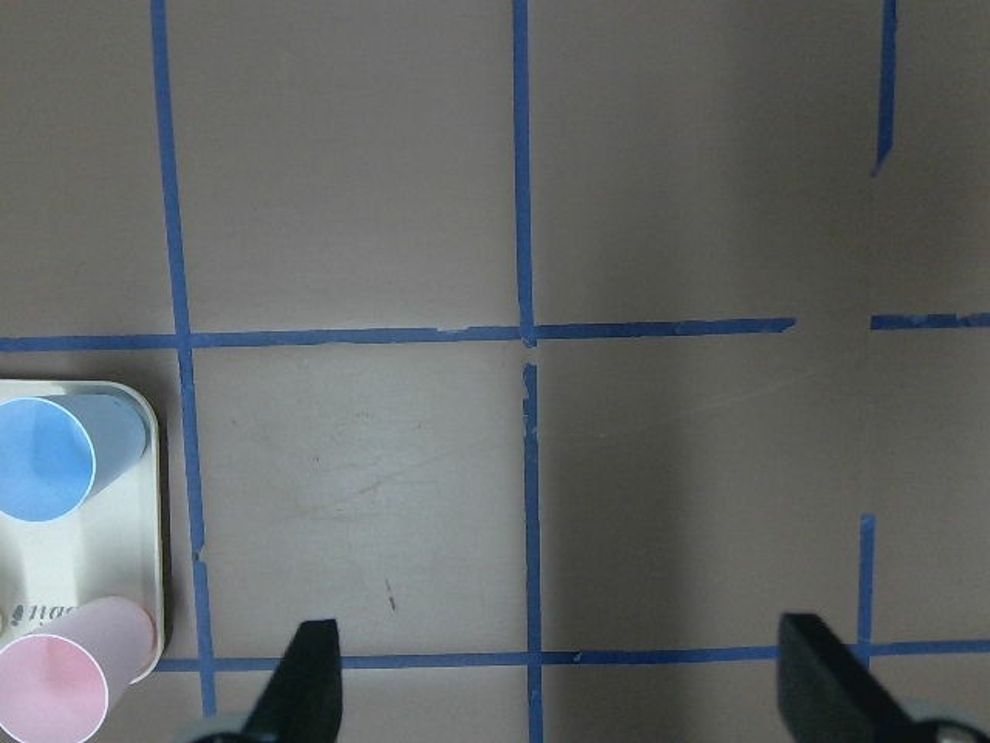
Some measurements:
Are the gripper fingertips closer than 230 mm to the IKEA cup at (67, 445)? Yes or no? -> no
